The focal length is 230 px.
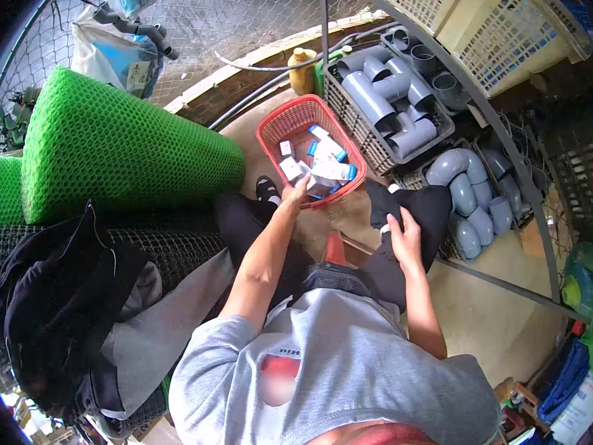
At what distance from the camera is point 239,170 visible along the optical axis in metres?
1.06

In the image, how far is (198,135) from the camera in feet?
2.59

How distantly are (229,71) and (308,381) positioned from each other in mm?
1249

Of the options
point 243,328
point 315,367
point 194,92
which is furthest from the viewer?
point 194,92

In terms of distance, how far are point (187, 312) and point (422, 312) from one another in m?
0.49

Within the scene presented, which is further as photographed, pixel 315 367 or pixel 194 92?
pixel 194 92

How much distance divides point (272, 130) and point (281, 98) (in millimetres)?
299

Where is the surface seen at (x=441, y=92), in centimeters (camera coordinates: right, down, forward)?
(52.8, -48.8, 62.2)

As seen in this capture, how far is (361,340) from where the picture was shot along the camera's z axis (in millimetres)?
284

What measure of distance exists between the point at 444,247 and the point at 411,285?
63.1 cm

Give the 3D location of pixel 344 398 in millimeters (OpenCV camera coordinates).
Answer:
(44, 173, 172)

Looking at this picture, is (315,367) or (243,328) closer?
(315,367)

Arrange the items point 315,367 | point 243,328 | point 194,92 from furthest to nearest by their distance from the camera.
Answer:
point 194,92, point 243,328, point 315,367

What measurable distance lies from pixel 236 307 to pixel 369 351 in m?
0.22

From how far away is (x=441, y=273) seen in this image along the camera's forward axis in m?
1.13

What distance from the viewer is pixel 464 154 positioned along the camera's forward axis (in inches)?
27.48

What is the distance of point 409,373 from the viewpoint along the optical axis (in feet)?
0.67

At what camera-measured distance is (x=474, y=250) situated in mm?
720

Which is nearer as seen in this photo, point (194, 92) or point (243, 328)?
point (243, 328)

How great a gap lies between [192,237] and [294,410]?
54.7cm

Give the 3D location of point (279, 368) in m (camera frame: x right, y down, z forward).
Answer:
(-0.021, 0.159, 0.213)

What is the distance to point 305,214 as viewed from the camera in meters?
1.20

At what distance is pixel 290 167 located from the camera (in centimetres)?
92.5
